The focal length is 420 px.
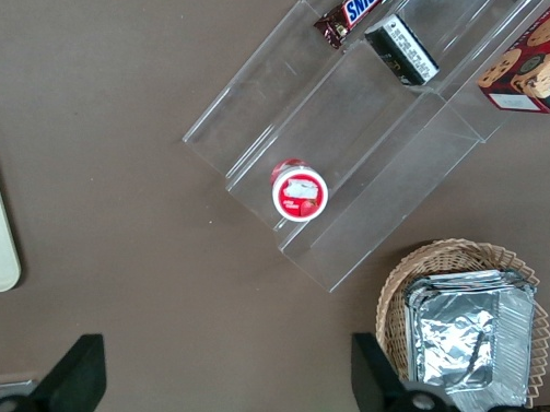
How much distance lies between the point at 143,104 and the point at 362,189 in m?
0.31

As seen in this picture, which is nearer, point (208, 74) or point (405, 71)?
point (405, 71)

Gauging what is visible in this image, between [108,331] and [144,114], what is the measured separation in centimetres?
33.4

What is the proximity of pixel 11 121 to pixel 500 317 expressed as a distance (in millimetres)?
726

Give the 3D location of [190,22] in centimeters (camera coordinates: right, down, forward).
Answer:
(-11.0, -23.9, 53.5)

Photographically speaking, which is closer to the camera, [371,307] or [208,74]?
[208,74]

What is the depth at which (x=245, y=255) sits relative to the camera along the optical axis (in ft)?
2.03

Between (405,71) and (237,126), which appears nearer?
(405,71)

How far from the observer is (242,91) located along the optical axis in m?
0.56

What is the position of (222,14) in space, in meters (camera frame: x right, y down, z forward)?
(-0.068, -0.249, 0.535)

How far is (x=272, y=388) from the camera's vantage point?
26.52 inches

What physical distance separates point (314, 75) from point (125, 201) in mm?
314

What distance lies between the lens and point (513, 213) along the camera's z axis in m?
0.62

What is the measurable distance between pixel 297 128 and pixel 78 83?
0.30 metres

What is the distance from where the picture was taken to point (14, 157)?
0.56 metres

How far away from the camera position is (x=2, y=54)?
1.739 ft

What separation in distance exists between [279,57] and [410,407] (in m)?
0.52

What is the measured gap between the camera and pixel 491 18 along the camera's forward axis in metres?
0.50

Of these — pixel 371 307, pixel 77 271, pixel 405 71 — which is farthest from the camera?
pixel 371 307

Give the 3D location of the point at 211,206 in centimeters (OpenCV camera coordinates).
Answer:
(-9.0, 0.0, 59.7)

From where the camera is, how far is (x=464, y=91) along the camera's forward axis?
43.2 centimetres

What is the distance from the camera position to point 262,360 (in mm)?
661

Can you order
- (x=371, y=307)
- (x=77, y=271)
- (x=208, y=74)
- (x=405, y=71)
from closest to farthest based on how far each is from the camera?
1. (x=405, y=71)
2. (x=208, y=74)
3. (x=77, y=271)
4. (x=371, y=307)
